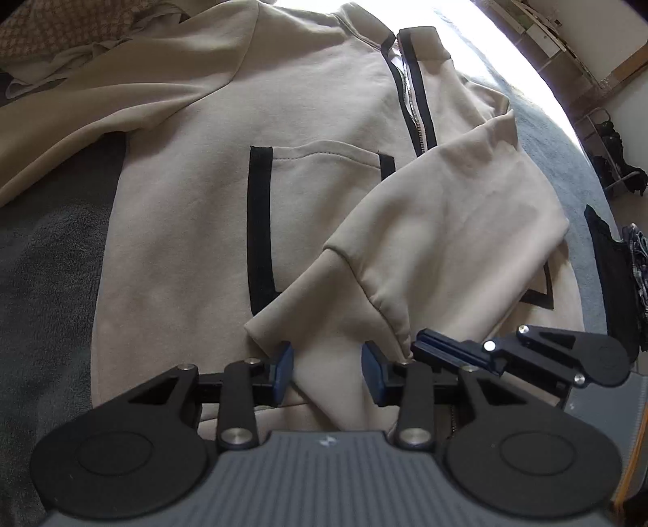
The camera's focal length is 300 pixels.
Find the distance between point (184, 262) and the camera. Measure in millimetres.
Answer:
149 mm
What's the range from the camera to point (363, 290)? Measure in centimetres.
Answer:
17.8 cm
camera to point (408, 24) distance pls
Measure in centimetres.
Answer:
38.3 cm
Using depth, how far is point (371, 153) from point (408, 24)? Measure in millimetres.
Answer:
403 mm
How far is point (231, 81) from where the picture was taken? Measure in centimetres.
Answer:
21.1 cm
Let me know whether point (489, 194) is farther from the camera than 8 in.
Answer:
yes
